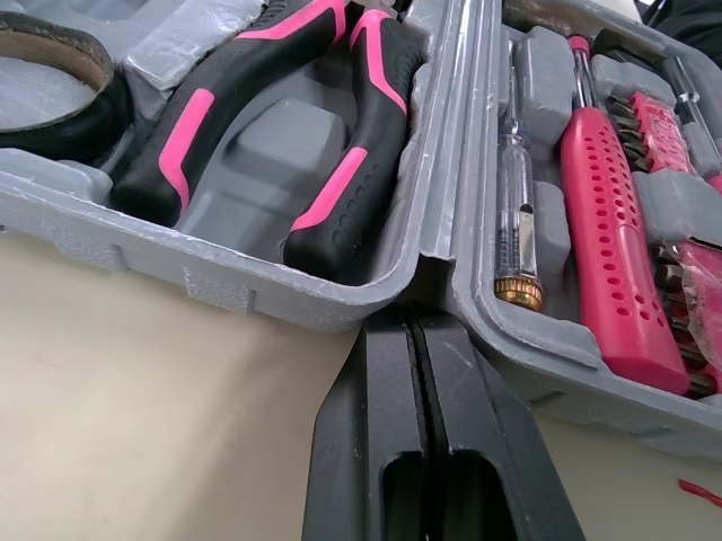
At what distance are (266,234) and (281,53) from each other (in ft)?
0.156

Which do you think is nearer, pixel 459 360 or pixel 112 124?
pixel 459 360

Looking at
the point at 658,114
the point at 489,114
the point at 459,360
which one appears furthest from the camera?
the point at 658,114

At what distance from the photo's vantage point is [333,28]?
0.416 feet

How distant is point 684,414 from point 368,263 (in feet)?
0.218

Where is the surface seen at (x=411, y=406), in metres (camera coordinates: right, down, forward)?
(0.006, 0.019, 0.062)

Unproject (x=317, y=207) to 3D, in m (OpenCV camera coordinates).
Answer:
(-0.009, -0.012, 0.084)

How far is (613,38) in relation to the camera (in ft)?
0.622

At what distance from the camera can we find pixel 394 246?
0.088 metres

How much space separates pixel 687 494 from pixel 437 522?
7.1 cm

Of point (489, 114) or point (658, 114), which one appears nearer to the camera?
point (489, 114)

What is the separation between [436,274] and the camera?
8.9 cm

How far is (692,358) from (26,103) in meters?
0.156

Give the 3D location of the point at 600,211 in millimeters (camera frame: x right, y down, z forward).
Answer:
(62, -16, 118)

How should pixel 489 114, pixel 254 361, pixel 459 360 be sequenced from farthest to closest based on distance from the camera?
1. pixel 489 114
2. pixel 254 361
3. pixel 459 360

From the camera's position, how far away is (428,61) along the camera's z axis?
129 millimetres

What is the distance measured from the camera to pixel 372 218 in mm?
94

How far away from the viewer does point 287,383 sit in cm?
9.2

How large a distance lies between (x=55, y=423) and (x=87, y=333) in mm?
17

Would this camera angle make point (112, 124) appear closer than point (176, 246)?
No

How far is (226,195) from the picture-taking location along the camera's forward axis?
102 millimetres

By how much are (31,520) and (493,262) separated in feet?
0.302

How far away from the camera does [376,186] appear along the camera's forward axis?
9.3 centimetres
